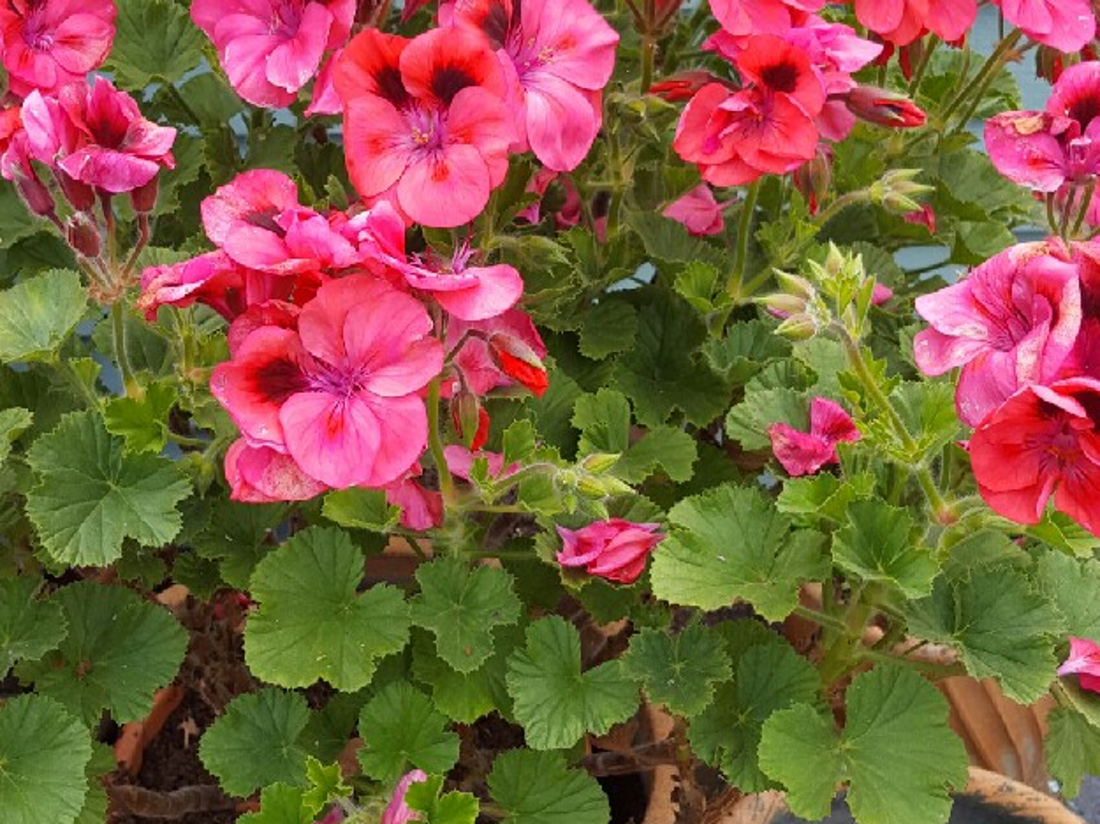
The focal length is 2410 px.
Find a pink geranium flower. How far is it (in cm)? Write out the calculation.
Position in the image: (337, 384)
Edge pixels: (231, 416), (442, 353)
Apparent size = √((442 − 231)² + (416 − 353)²) = 220 px
Real size ≈ 5.8 cm
Depth = focal length × real size / apparent size = 2410 × 5.8 / 220 = 63.5 cm
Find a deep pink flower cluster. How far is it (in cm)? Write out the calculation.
Position in the image: (340, 340)
Edge pixels: (154, 266), (541, 389)
Apparent size = √((541 − 154)² + (389 − 266)²) = 406 px
Real size ≈ 10.8 cm
Depth = focal length × real size / apparent size = 2410 × 10.8 / 406 = 64.1 cm
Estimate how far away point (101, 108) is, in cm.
69.7
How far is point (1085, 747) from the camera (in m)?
0.77
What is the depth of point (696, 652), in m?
0.76
